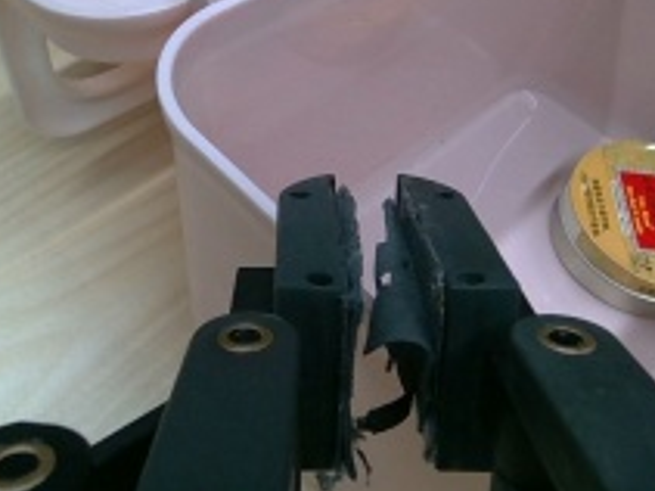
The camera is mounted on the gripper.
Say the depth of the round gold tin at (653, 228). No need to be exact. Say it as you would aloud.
Ten inches.
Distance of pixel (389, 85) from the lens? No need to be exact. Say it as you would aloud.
Nine inches.
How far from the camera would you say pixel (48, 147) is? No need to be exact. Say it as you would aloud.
Eleven inches.
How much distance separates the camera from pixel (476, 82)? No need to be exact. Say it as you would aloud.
Eleven inches.
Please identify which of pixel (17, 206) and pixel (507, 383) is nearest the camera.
Pixel (507, 383).
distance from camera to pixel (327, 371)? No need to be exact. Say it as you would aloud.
Three inches.
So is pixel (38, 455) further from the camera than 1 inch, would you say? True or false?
True.
